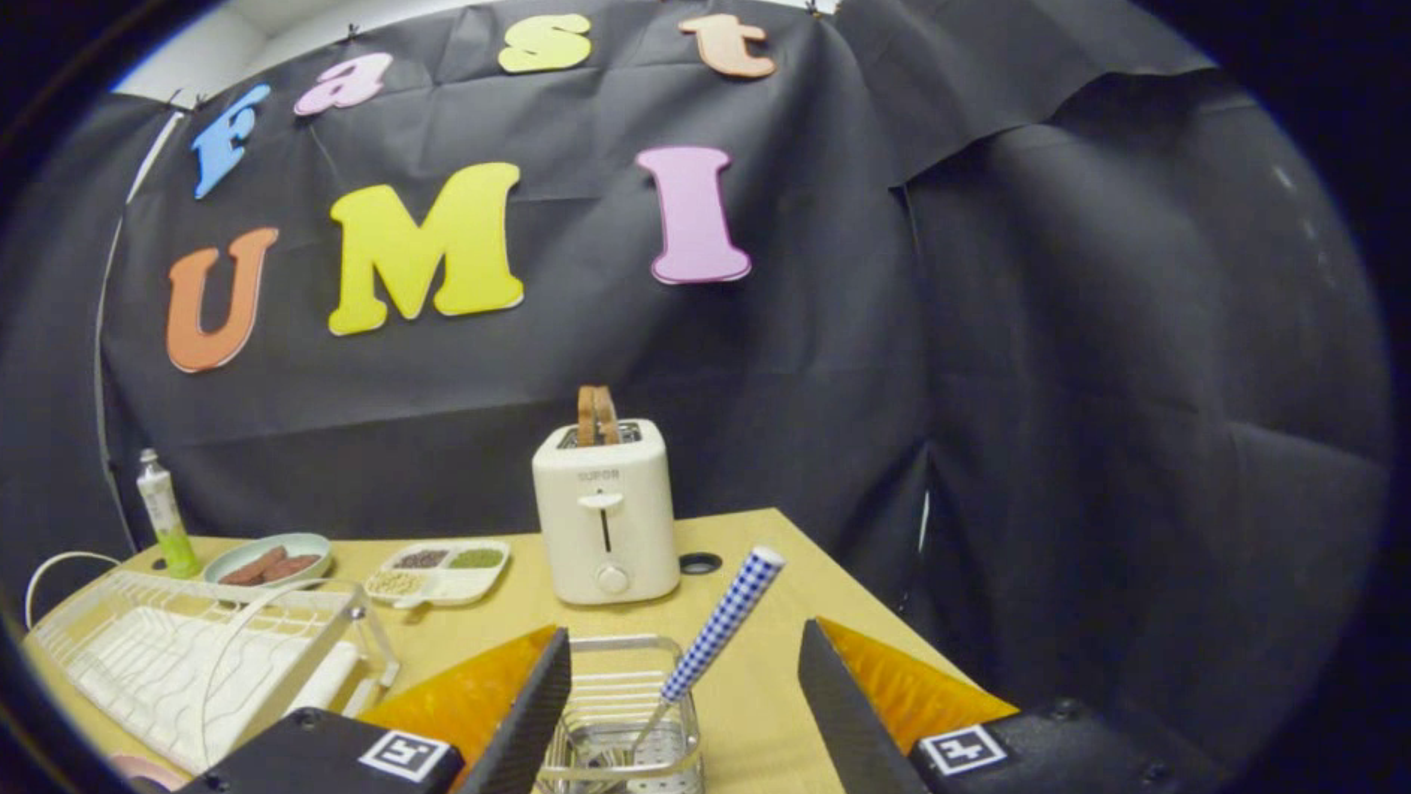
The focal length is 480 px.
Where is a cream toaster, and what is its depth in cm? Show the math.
Location: (603, 483)
Endpoints: (540, 520), (672, 505)
Size in the image = sqrt((672 - 540)**2 + (520 - 505)**2) = 133 px
Actual size ~ 12.1 cm
Depth = focal length * actual size / size in the image = 480 * 12.1 / 133 = 43.7 cm
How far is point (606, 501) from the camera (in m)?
0.396
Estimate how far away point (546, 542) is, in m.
0.430
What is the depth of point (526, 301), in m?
0.690
